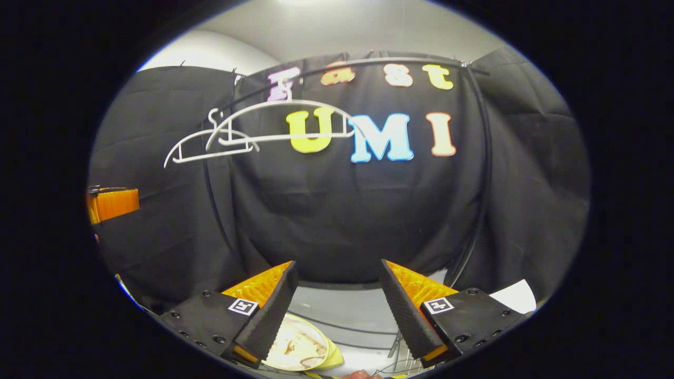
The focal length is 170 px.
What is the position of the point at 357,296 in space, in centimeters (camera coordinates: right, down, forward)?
(14.5, 86.8, 103.5)

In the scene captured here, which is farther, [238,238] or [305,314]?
[238,238]

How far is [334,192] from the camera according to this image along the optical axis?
1021 mm

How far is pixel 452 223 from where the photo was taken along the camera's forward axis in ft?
3.101

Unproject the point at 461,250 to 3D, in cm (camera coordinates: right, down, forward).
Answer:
(97.3, 50.6, 100.3)

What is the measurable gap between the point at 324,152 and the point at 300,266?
97.0 cm

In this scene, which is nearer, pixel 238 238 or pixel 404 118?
pixel 404 118

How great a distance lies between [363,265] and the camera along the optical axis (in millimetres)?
1123

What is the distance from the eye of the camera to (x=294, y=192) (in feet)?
3.509

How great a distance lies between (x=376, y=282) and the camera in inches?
45.98

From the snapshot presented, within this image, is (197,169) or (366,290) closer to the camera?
(197,169)

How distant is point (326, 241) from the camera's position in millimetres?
1104

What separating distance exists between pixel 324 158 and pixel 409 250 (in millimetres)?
917

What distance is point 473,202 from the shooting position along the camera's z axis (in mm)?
863

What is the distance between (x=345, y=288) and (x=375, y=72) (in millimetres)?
1770

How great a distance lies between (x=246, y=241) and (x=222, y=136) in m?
0.957

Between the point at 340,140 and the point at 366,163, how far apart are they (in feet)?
0.715

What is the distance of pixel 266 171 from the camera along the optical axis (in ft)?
3.518

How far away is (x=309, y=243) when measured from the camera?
1.128 metres

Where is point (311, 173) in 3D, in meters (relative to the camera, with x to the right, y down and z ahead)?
(-0.162, -0.143, 1.023)

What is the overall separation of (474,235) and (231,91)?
225.8cm
